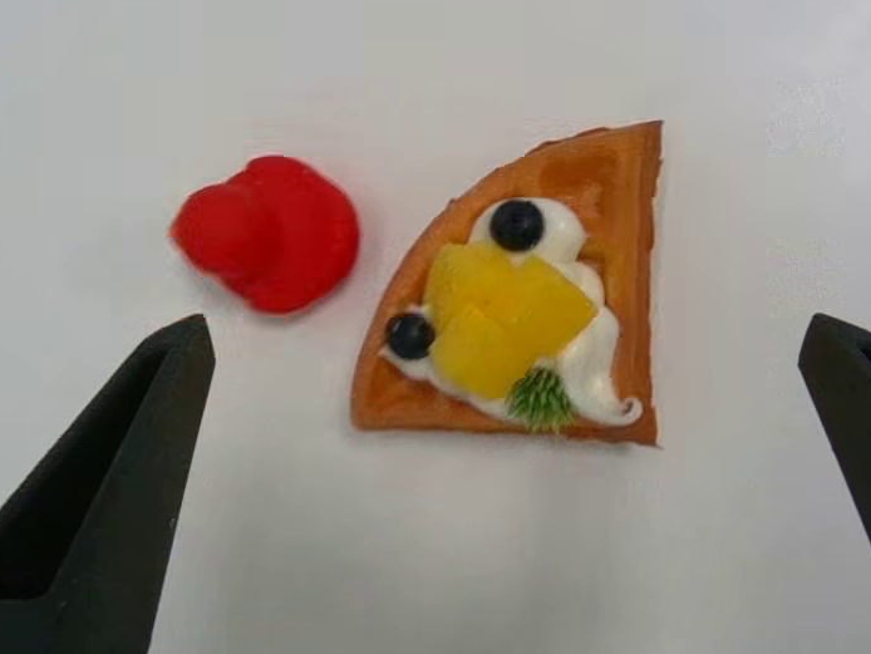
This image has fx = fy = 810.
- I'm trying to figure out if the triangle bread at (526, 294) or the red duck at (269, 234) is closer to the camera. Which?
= triangle bread
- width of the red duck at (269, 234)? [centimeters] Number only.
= 4.6
